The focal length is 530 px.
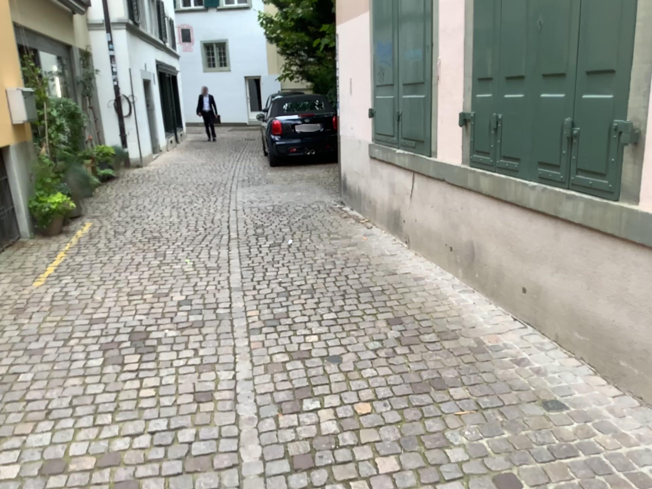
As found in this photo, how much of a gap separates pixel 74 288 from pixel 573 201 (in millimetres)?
3633

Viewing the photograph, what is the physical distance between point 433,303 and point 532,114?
1.38 metres

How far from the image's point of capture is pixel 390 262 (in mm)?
4562

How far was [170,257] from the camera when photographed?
16.3ft

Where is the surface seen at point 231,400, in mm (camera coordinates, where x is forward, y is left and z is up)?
(2641, 438, -766)

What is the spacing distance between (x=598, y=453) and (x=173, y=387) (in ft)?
6.45

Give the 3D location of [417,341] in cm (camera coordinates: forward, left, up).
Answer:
(314, -57, -57)

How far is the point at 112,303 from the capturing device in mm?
3891

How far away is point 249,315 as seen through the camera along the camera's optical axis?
3631 millimetres

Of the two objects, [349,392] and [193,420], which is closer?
[193,420]

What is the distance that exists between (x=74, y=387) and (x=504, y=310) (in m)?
2.57

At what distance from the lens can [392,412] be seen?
247 cm

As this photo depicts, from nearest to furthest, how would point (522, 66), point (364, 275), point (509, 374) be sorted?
point (509, 374) < point (522, 66) < point (364, 275)

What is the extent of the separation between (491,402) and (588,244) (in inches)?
36.1

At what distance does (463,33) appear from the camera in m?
3.65

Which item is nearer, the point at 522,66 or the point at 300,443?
the point at 300,443

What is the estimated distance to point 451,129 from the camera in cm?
397

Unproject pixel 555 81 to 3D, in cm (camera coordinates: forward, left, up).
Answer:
(275, -121, 84)

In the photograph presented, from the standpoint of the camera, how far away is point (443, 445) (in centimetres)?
222

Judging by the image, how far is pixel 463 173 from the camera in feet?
12.5

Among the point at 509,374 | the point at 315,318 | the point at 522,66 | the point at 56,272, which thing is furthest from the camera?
the point at 56,272

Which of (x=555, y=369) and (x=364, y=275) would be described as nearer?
(x=555, y=369)

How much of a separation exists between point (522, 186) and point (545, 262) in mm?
469
